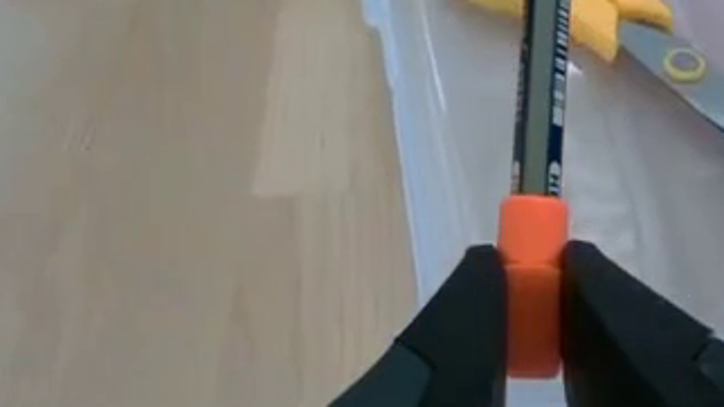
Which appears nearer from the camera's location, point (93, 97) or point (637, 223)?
point (637, 223)

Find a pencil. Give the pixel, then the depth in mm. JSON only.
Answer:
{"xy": [545, 3], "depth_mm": 106}

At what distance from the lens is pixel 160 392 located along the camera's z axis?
0.525ft

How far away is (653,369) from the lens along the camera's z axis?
0.067m

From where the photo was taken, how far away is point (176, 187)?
0.638ft

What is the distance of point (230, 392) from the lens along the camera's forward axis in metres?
0.157

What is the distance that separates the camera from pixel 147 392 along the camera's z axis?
0.526ft

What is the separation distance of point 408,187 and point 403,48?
5.3 centimetres

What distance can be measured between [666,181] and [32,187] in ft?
0.534

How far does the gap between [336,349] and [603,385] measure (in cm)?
8.5

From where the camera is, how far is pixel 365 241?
175 millimetres

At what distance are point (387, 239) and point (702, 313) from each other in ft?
0.241

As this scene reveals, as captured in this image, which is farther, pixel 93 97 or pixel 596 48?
pixel 93 97

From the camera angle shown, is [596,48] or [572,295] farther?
[596,48]

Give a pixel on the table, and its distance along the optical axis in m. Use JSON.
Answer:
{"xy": [50, 205], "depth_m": 0.197}

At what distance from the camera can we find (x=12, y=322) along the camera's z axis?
0.579 ft

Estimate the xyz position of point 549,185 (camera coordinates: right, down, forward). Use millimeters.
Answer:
(27, -3, 103)

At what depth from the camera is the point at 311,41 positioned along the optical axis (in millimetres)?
223

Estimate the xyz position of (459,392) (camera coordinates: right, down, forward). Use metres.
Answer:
(0.009, 0.017, 0.064)
